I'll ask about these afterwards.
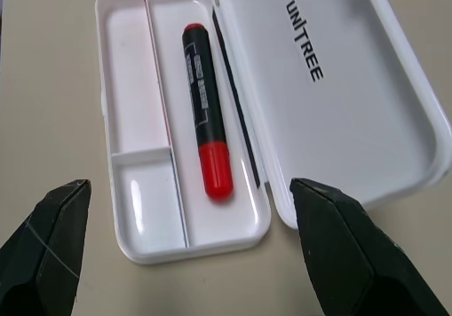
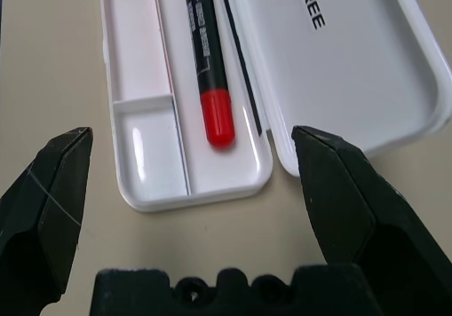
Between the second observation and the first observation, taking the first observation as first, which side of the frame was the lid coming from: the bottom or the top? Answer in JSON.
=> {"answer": "the bottom"}
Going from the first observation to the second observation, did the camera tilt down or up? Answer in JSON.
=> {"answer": "down"}
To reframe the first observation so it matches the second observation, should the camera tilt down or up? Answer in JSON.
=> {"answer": "down"}
